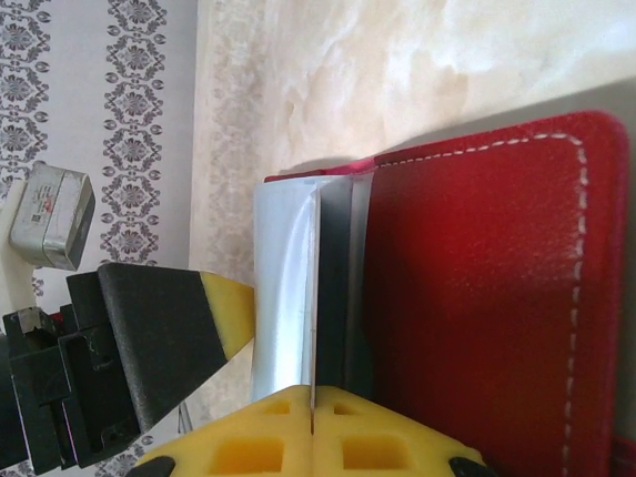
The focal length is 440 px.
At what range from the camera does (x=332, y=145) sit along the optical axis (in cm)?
14.5

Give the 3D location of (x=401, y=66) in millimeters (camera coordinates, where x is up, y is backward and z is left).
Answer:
(43, -108, -21)

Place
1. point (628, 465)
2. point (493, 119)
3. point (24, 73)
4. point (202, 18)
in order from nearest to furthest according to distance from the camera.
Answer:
point (628, 465) → point (493, 119) → point (202, 18) → point (24, 73)

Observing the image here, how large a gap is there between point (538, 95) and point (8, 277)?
7.76 inches

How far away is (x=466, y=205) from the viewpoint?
0.08 m

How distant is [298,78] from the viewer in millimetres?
178

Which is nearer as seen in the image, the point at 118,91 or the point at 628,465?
the point at 628,465

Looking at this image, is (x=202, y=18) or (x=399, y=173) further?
(x=202, y=18)

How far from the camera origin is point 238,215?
0.910ft

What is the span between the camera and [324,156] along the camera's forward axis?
151 mm

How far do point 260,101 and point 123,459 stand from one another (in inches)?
21.36

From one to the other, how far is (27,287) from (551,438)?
0.20 m

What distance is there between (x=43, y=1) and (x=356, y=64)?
0.57 m

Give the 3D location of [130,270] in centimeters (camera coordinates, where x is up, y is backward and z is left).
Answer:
(-1.2, -15.9, 6.9)

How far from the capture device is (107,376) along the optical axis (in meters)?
0.15

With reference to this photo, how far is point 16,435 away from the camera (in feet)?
0.54

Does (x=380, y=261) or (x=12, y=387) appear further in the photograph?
(x=12, y=387)

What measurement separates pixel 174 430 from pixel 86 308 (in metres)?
0.51

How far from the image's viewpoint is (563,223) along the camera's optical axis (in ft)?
0.20

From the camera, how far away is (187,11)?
1.915 ft

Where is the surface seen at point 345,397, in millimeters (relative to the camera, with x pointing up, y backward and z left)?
(-30, -83, -5)

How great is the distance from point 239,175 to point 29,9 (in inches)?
17.72

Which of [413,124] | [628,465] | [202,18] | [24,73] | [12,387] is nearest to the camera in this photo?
[628,465]
